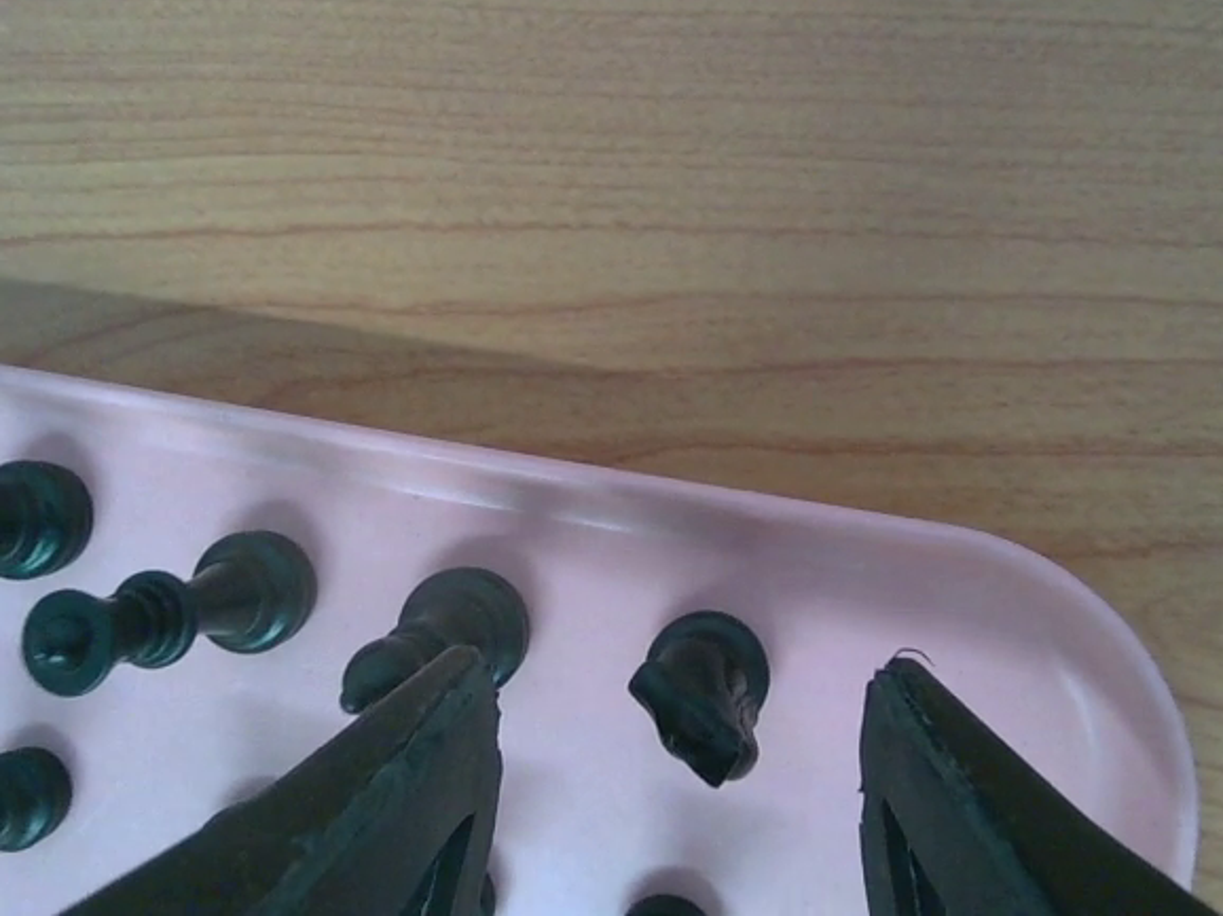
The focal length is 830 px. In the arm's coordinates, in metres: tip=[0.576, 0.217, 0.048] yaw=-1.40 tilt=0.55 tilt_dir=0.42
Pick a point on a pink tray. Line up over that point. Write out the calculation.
Pink tray: at (608, 555)
Where the gripper would land: (688, 698)
Gap right in the picture ≈ -0.016 m
Gap up in the picture ≈ 0.013 m
Picture right, in the arm's axes = (cos(yaw), sin(yaw)) = (cos(-1.40), sin(-1.40)) = (0.170, -0.985)
Picture up, in the arm's axes = (-sin(yaw), cos(yaw)) = (0.985, 0.170)
Move = gap right * picture right + gap up * picture up = -0.016 * (0.170, -0.985) + 0.013 * (0.985, 0.170) = (0.010, 0.018) m
Target = tip + move = (0.576, 0.217) + (0.010, 0.018) = (0.586, 0.235) m
Distance to move = sqrt(0.010^2 + 0.018^2) = 0.021 m
Lined up before moving (within 0.02 m)? 0.021 >= 0.02, so no
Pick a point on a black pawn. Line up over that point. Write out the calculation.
Black pawn: at (246, 597)
Where the gripper would land: (688, 698)
Gap right in the picture ≈ -0.067 m
Gap up in the picture ≈ 0.006 m
Picture right, in the arm's axes = (cos(yaw), sin(yaw)) = (cos(-1.40), sin(-1.40)) = (0.170, -0.985)
Picture up, in the arm's axes = (-sin(yaw), cos(yaw)) = (0.985, 0.170)
Move = gap right * picture right + gap up * picture up = -0.067 * (0.170, -0.985) + 0.006 * (0.985, 0.170) = (-0.005, 0.067) m
Target = tip + move = (0.576, 0.217) + (-0.005, 0.067) = (0.571, 0.284) m
Distance to move = sqrt((-0.005)^2 + 0.067^2) = 0.067 m
Lined up before moving (within 0.02 m)? 0.067 >= 0.02, so no
